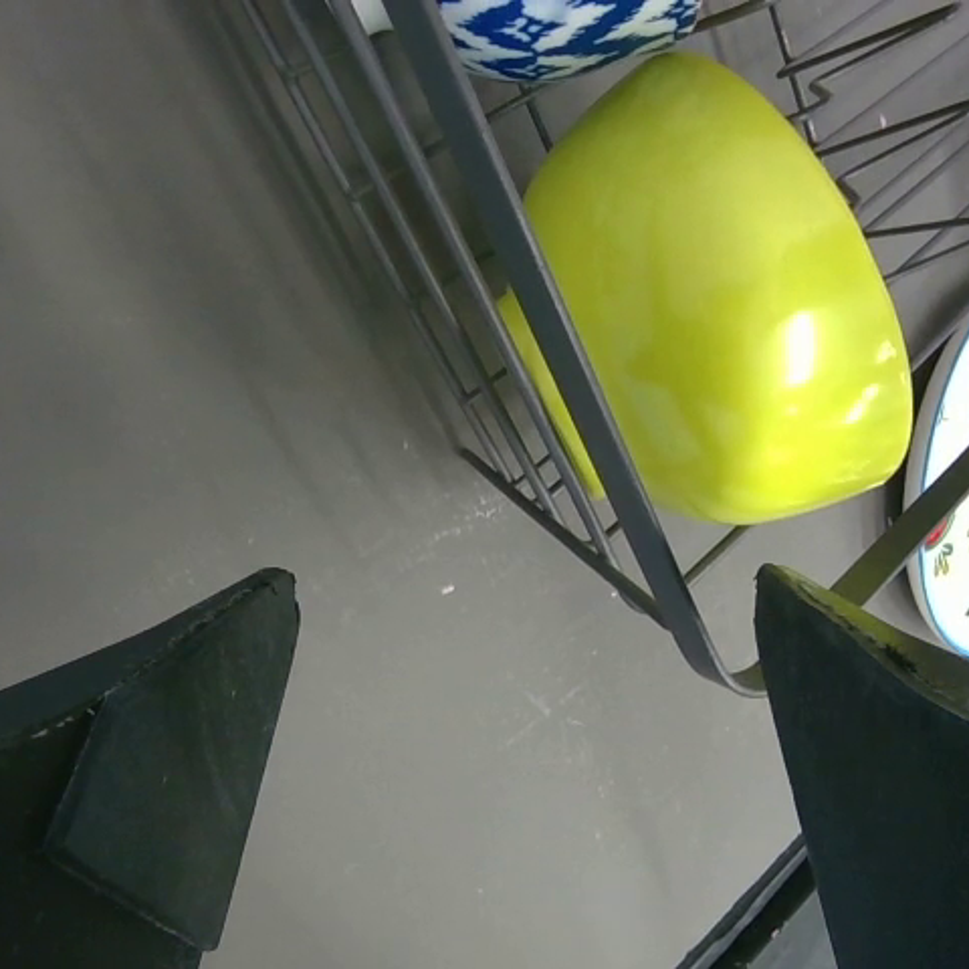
Input: In normalised coordinates running from -1 at the right edge to +1 at the left edge, is the yellow-green bowl @ x=711, y=261's horizontal coordinate positive or negative?
Output: negative
Input: Dragging the yellow-green bowl @ x=711, y=261 to the left in the image: away from the centre or toward the centre?
Output: toward the centre
